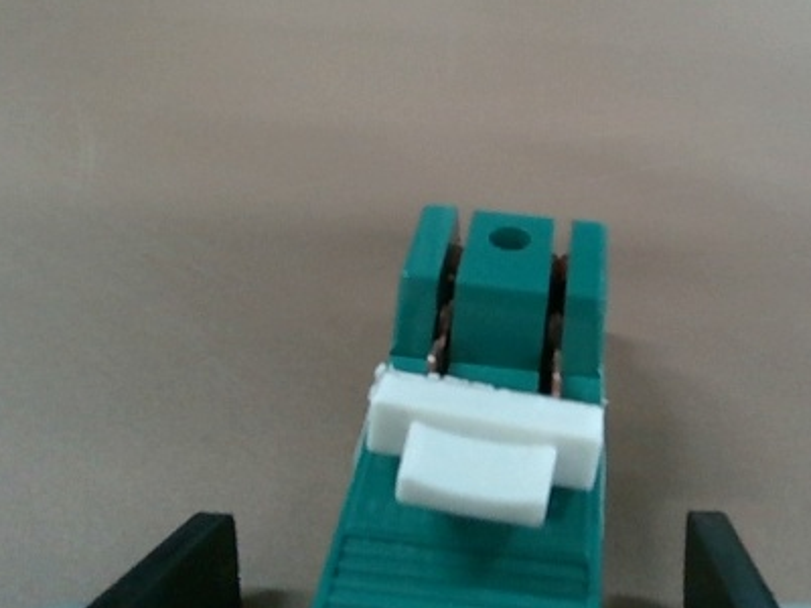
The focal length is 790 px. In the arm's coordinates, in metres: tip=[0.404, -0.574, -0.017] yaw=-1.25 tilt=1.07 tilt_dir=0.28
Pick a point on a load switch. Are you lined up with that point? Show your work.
Load switch: at (469, 556)
Spot straight below the gripper: (457, 557)
Error right in the image: about 0.002 m
Error up in the image: about -0.026 m
Image right, in the arm's axes = (cos(yaw), sin(yaw)) = (cos(-1.25), sin(-1.25)) = (0.315, -0.949)
Image up, in the arm's axes = (-sin(yaw), cos(yaw)) = (0.949, 0.315)
Move = error right * image right + error up * image up = 0.002 * (0.315, -0.949) + (-0.026) * (0.949, 0.315) = (-0.024, -0.010) m
Goal = tip + move = (0.404, -0.574) + (-0.024, -0.010) = (0.380, -0.584) m
Length of the move = sqrt((-0.024)^2 + (-0.010)^2) = 0.026 m
Lined up (within 0.02 m)? 0.026 >= 0.02, so no
